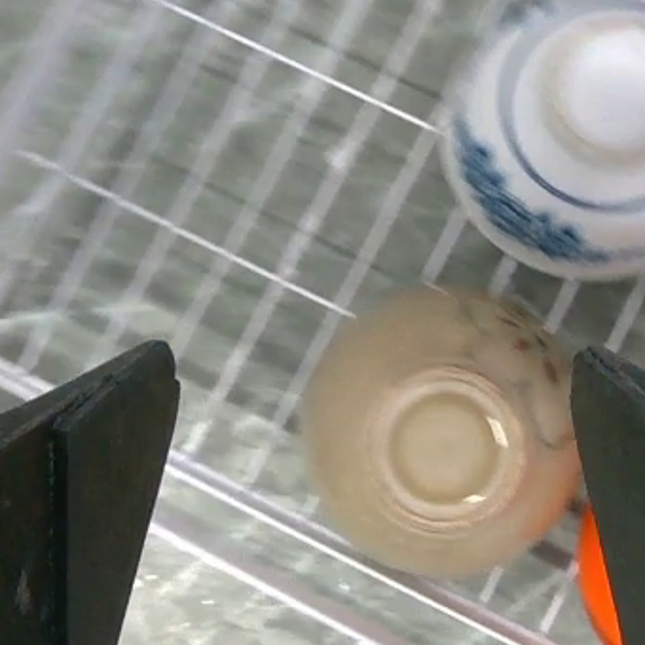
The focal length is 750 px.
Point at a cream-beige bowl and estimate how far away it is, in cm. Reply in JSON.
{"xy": [444, 463], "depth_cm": 24.1}
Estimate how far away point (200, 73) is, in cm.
36.3
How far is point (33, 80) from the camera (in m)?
0.37
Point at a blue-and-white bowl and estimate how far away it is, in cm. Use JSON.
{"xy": [590, 139], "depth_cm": 25.3}
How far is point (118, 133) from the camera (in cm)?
36.3
